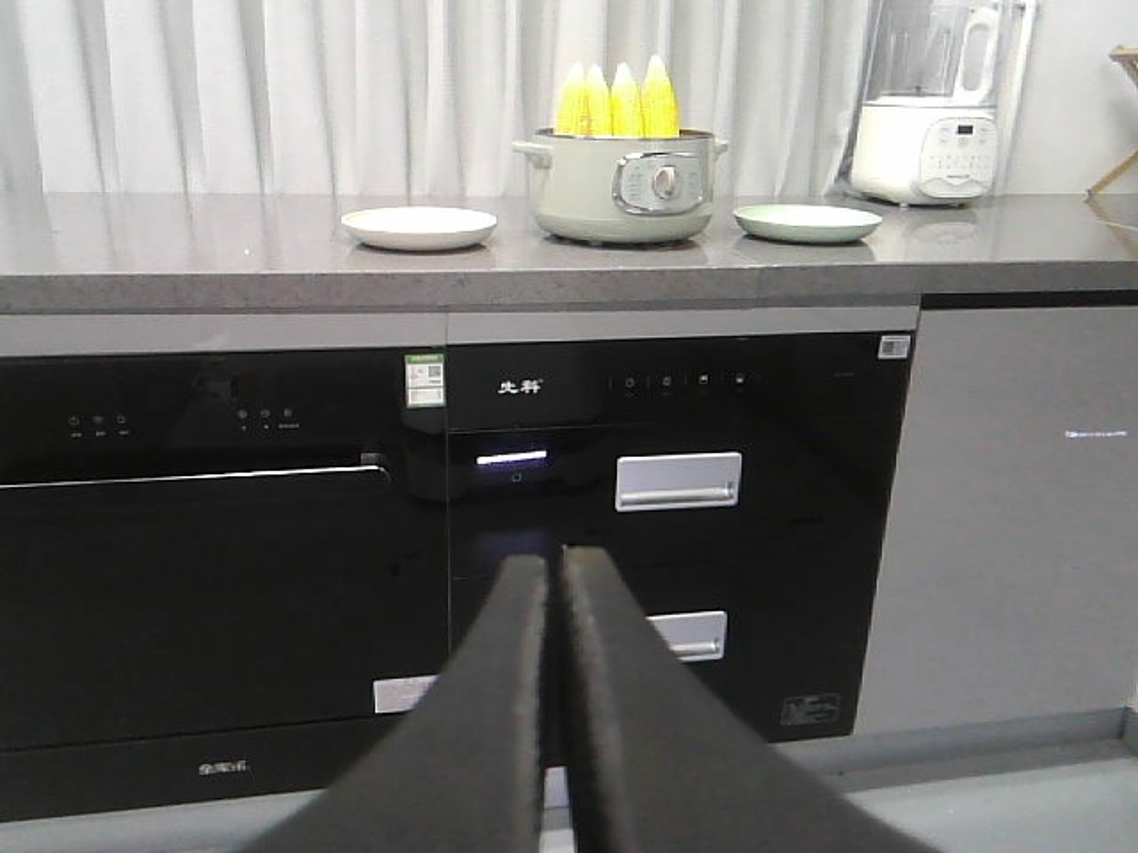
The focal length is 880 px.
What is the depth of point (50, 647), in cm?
105.7
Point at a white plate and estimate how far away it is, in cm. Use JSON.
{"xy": [795, 223], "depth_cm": 126.3}
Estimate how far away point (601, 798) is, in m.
0.075
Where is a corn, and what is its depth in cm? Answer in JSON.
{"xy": [662, 114], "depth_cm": 119.9}
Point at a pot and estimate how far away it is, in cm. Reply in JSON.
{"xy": [598, 187], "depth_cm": 108.5}
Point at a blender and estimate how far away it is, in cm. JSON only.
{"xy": [927, 146], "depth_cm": 147.2}
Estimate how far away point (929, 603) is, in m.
1.319
